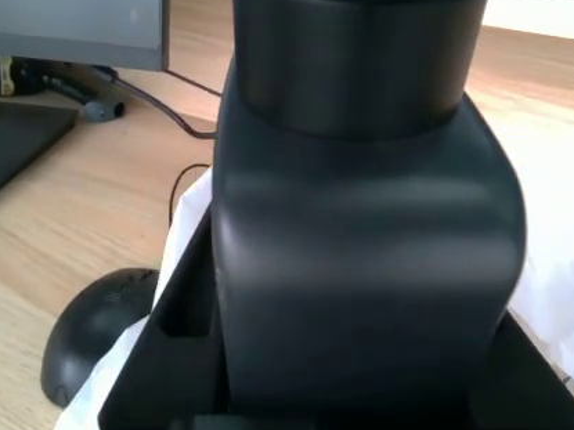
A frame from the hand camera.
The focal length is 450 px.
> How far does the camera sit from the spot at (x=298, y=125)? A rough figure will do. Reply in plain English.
In camera coordinates, the spot at (x=298, y=125) has a depth of 6 centimeters.
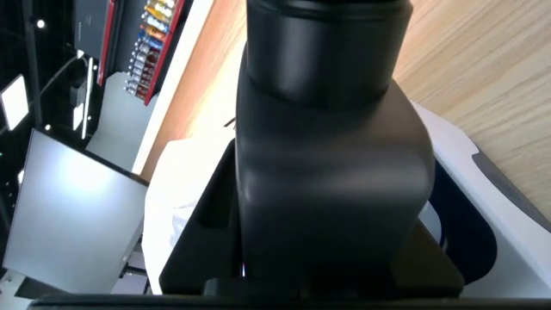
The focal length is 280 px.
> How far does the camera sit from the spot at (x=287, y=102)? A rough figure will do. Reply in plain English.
In camera coordinates, the spot at (x=287, y=102) has a depth of 6 centimeters.
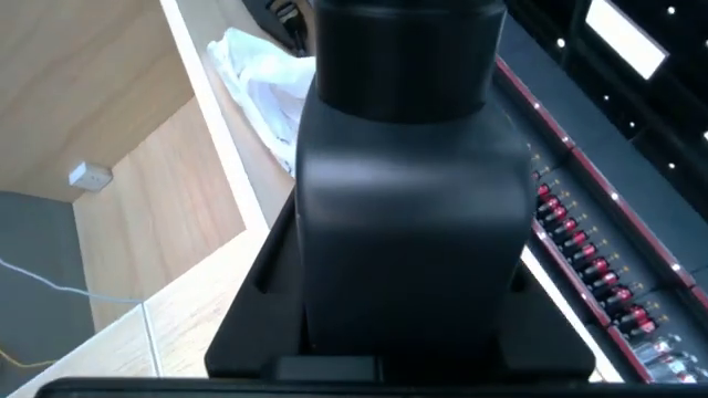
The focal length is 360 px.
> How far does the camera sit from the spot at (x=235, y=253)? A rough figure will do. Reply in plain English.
In camera coordinates, the spot at (x=235, y=253) has a depth of 31 centimeters.
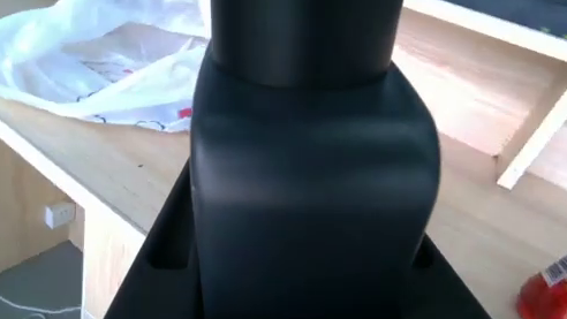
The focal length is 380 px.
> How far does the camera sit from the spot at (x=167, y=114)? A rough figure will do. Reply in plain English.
In camera coordinates, the spot at (x=167, y=114) has a depth of 40 centimeters.
